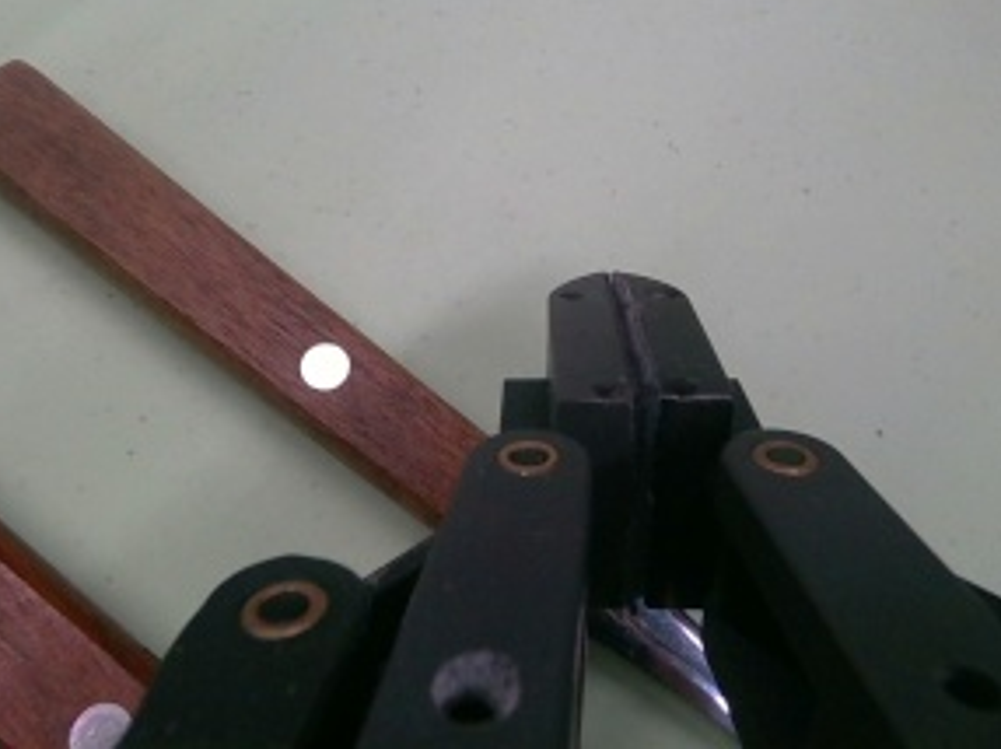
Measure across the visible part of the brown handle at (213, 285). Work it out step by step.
Actual span ≈ 1.3 cm
Edges: (182, 326), (246, 243)
Span in the image = √((246 - 182)² + (326 - 243)²) = 105 px
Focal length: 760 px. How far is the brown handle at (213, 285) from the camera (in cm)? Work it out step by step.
Depth = focal length · actual span / span in the image = 760 · 1.3 / 105 = 9.4 cm
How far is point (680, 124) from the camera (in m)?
0.134
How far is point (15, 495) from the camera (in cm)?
9.3
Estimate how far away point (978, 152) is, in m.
0.145
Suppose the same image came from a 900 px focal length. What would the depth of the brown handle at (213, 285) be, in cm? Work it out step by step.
Depth = focal length · actual span / span in the image = 900 · 1.3 / 105 = 11.1 cm
